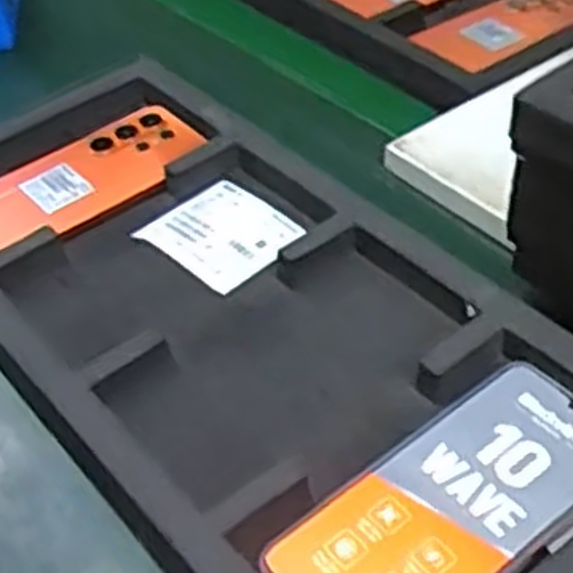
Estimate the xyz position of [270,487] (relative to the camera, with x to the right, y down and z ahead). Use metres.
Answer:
(-0.007, 0.092, 0.449)

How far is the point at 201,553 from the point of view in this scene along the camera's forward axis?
42.4cm

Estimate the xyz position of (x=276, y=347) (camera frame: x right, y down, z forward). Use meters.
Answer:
(-0.005, 0.033, 0.539)

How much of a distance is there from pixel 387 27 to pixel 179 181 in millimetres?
234

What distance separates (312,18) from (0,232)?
0.337m

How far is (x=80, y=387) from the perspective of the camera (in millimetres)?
495

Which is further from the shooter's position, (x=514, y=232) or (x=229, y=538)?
(x=514, y=232)

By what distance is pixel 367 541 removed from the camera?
0.433 m

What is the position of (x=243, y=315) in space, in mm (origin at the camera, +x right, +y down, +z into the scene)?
(-25, 16, 559)

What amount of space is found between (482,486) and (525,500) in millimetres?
20

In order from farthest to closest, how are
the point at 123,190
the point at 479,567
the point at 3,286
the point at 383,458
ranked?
1. the point at 123,190
2. the point at 3,286
3. the point at 383,458
4. the point at 479,567

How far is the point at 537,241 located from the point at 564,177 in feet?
0.195

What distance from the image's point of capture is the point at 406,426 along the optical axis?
0.478 meters

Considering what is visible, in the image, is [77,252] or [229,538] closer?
[229,538]

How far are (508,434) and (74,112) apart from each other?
1.287 ft

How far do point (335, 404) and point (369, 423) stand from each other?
0.023m

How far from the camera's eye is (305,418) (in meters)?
0.489

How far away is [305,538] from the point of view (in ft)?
1.430

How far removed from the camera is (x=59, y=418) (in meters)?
0.481

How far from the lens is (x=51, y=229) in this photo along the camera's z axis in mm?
603

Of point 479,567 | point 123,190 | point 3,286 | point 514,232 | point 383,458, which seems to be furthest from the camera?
point 123,190

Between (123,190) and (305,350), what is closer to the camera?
(305,350)

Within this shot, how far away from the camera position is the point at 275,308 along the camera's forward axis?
1.847ft
